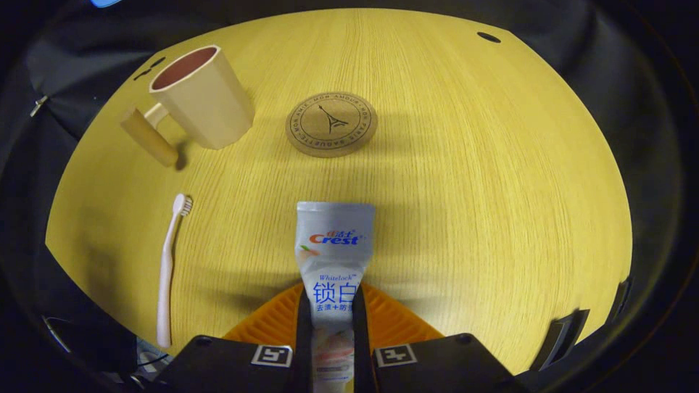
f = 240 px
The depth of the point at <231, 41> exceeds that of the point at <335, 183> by 0.161 m.
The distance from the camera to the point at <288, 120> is 0.216 m.
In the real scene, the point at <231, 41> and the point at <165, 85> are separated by 0.337 m, point to point.
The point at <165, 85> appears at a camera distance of 0.145 m.
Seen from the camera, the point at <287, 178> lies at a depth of 0.190 m.
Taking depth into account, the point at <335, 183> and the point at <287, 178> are 0.041 m apart.
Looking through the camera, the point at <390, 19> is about 0.335 m away.
